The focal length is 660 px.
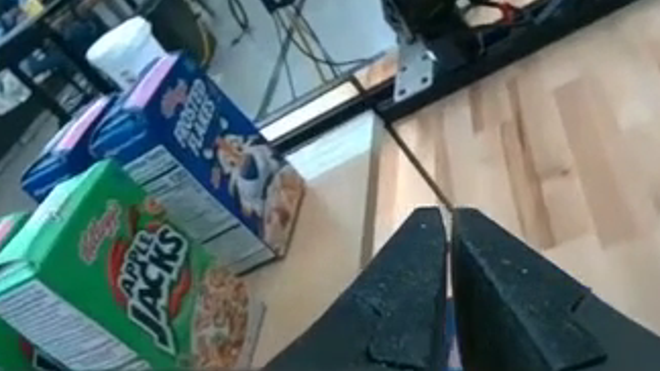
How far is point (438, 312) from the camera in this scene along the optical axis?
71 millimetres

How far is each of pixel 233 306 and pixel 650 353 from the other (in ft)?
1.022

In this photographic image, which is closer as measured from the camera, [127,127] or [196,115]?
[127,127]

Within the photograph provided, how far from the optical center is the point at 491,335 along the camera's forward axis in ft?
0.257

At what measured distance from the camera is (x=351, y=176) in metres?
0.424

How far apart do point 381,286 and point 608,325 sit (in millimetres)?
25

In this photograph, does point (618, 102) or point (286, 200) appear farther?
point (618, 102)

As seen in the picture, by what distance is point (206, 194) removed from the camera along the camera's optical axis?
375 mm

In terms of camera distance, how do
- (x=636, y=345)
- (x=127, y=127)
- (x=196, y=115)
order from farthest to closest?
(x=196, y=115)
(x=127, y=127)
(x=636, y=345)

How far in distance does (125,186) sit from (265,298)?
0.106 m

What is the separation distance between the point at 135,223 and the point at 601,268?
0.300 m

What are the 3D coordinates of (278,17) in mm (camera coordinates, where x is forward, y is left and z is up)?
(1331, 104, 343)

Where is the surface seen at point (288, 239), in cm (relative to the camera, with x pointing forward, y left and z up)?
(41.1, 2.4, -3.2)

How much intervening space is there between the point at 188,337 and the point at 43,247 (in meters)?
0.079

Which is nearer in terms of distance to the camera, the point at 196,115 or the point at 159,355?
the point at 159,355

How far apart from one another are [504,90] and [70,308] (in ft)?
1.622

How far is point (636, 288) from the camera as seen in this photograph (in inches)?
16.16

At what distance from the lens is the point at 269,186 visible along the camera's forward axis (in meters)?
0.416

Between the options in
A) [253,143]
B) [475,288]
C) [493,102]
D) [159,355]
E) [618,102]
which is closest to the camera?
[475,288]

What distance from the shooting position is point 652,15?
59.5 centimetres

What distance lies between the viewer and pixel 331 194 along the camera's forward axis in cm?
42.3

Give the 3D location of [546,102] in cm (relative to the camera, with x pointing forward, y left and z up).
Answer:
(60.3, -20.5, 7.8)

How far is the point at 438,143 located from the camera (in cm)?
66.9
